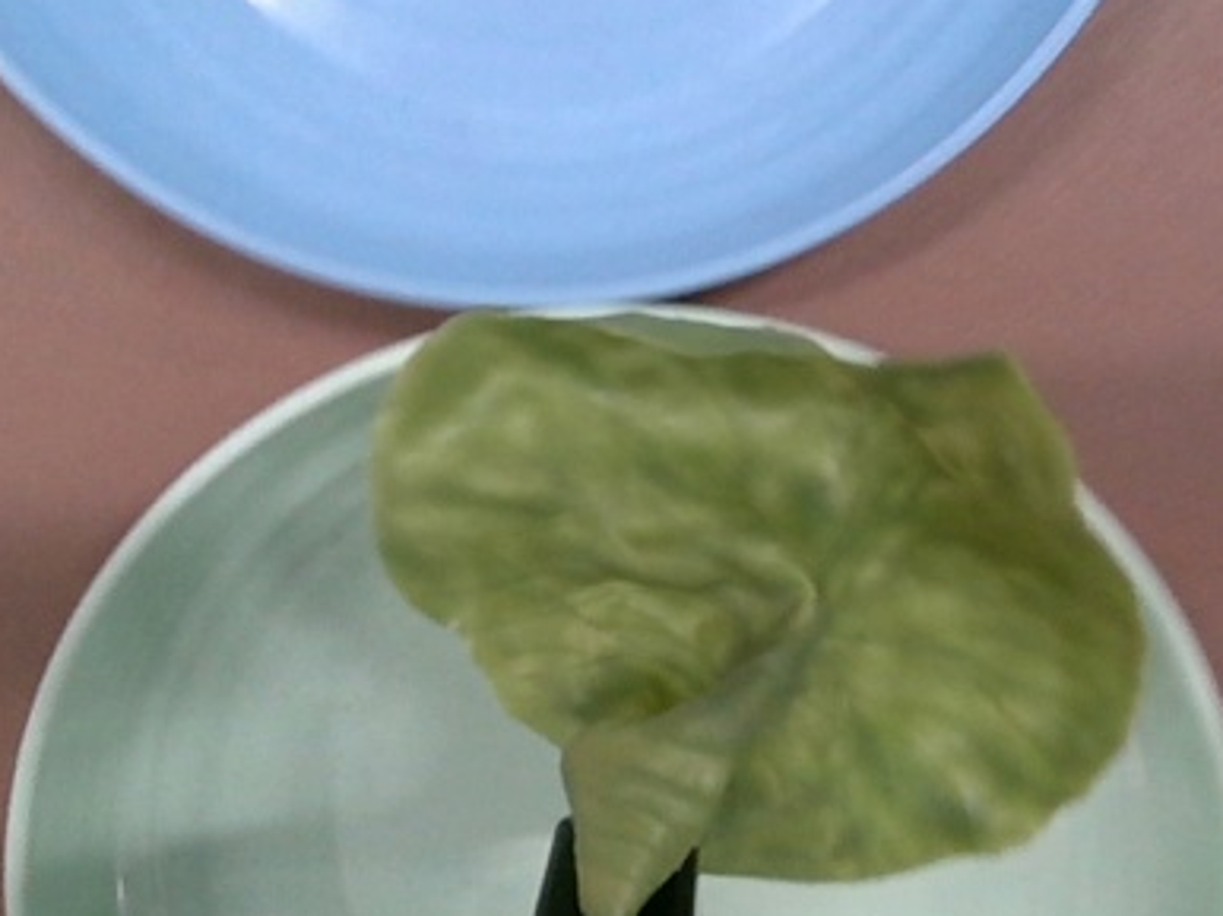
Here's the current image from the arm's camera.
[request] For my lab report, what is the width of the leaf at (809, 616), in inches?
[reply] 3.0 inches
